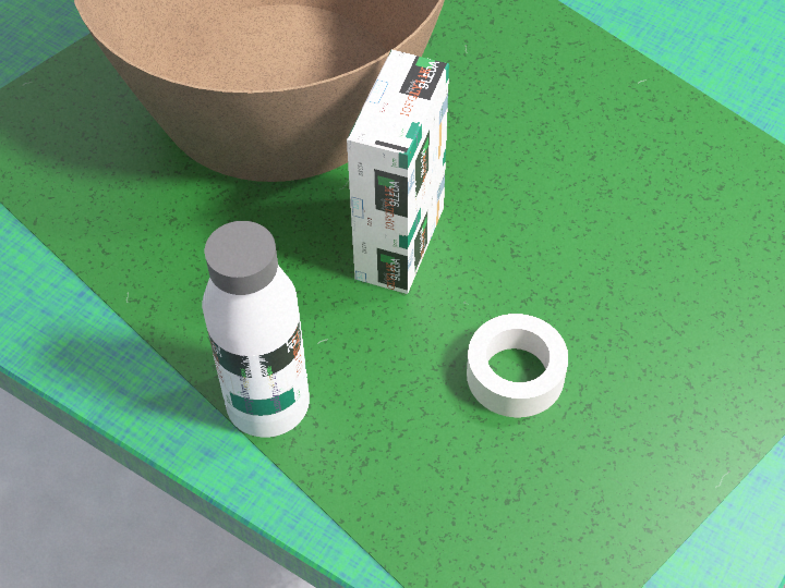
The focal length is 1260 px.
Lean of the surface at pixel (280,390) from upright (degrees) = 0°
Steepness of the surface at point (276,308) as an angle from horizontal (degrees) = 72°
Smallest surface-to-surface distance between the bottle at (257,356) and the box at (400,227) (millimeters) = 65 mm
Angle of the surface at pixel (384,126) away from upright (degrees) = 90°
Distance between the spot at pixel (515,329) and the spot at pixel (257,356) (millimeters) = 144 mm
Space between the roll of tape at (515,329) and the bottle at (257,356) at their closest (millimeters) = 81 mm
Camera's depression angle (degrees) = 55°
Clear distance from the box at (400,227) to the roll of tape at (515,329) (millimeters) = 50 mm
